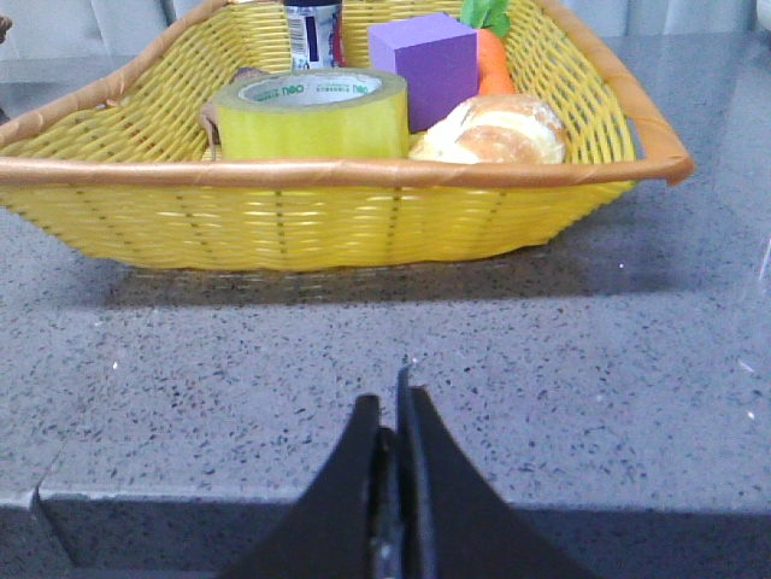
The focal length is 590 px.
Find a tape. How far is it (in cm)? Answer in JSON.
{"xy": [315, 115], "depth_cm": 29.8}
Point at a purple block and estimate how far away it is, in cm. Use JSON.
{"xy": [422, 62], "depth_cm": 39.5}
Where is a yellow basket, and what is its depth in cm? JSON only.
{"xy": [363, 222], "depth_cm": 25.3}
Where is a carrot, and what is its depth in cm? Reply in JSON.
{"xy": [493, 54], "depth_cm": 43.9}
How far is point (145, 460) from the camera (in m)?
0.192
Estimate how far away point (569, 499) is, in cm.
17.2
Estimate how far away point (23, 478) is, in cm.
18.8
